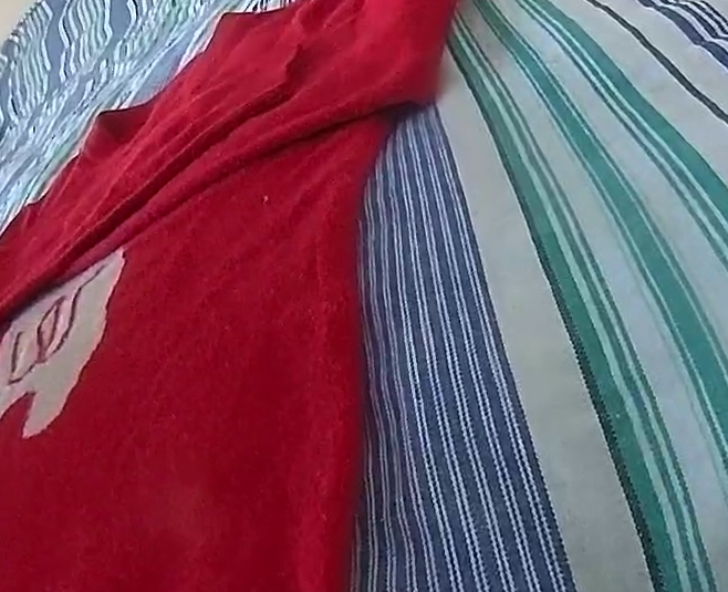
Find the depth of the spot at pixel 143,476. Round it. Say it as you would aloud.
Seventeen centimetres
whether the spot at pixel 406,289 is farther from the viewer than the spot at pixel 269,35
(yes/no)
No
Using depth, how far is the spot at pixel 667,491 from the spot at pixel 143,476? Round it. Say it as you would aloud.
Thirteen centimetres
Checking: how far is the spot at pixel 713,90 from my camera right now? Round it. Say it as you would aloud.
Sixteen centimetres
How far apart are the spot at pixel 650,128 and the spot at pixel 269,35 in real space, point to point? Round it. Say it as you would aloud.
Twenty-eight centimetres
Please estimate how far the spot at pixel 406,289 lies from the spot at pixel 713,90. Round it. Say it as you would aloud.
Ten centimetres
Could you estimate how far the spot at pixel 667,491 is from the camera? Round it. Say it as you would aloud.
Ten centimetres
